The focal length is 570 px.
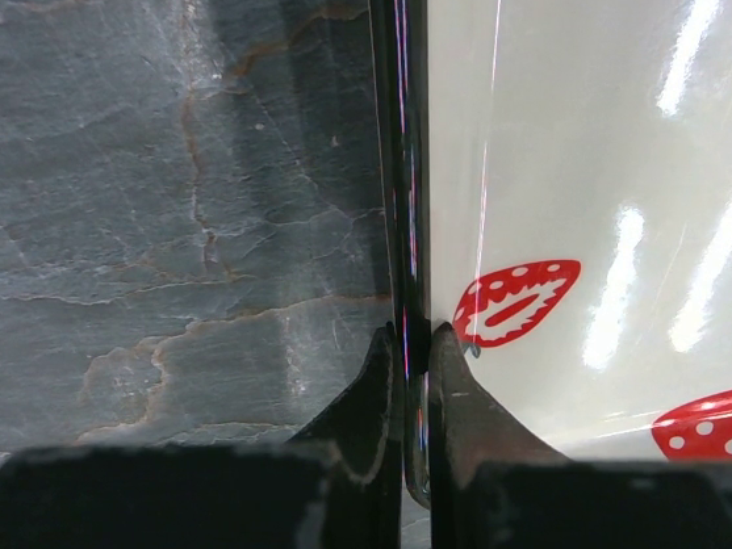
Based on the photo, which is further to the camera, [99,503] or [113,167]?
[113,167]

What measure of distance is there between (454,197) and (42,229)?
0.288ft

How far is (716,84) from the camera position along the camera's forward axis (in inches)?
4.52

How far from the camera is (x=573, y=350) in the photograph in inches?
6.74

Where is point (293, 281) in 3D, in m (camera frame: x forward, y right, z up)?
(0.144, -0.017, -0.002)

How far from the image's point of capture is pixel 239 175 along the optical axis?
0.122m

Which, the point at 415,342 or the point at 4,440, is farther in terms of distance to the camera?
the point at 4,440

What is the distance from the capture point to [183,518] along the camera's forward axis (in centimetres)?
3.3

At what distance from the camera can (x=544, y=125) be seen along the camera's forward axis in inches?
4.64

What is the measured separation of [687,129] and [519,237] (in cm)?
4.5

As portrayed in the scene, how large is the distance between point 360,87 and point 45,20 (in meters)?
0.053

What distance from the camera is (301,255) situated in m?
0.139

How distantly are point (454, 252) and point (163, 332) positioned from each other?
0.253ft

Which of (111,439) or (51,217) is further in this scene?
(111,439)

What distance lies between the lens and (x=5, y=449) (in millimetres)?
179

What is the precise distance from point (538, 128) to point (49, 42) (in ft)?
0.301

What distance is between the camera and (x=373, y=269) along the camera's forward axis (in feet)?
0.473

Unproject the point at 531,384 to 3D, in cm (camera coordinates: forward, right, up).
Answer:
(18.0, 5.4, -3.6)

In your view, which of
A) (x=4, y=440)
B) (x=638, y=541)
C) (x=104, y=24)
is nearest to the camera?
(x=638, y=541)

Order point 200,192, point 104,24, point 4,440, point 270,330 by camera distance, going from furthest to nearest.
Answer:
point 4,440
point 270,330
point 200,192
point 104,24

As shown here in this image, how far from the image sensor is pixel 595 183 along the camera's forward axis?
0.129m

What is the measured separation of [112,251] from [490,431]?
0.094m

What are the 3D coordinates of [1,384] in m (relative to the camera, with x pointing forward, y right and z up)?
(0.159, -0.094, -0.029)
